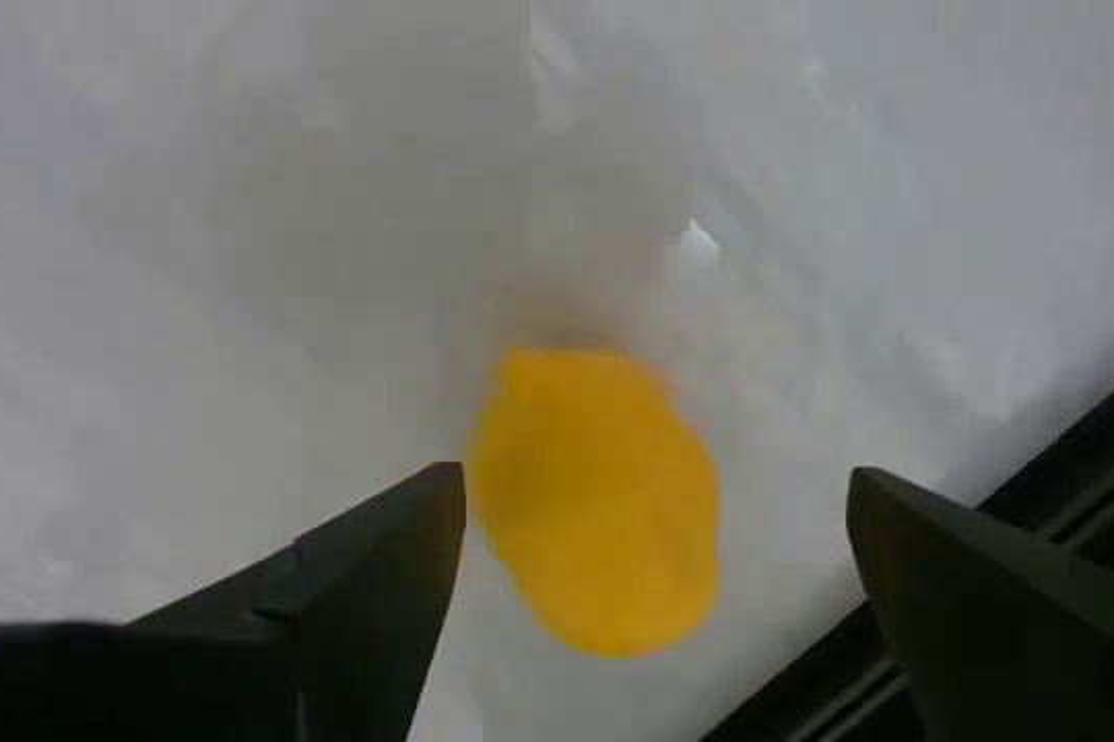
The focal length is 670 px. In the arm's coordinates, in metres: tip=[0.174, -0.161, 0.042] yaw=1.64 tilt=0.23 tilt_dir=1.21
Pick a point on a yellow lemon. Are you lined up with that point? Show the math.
Yellow lemon: at (591, 483)
Spot straight below the gripper: (608, 376)
Offset right in the picture ≈ -0.007 m
Offset up in the picture ≈ -0.017 m
Picture right, in the arm's axes = (cos(yaw), sin(yaw)) = (cos(1.64), sin(1.64)) = (-0.069, 0.998)
Picture up, in the arm's axes = (-sin(yaw), cos(yaw)) = (-0.998, -0.069)
Move = offset right * picture right + offset up * picture up = -0.007 * (-0.069, 0.998) + (-0.017) * (-0.998, -0.069) = (0.017, -0.006) m
Target = tip + move = (0.174, -0.161) + (0.017, -0.006) = (0.191, -0.167) m
Length of the move = sqrt(0.017^2 + (-0.006)^2) = 0.018 m
Lined up (within 0.02 m)? 0.018 < 0.02, so yes
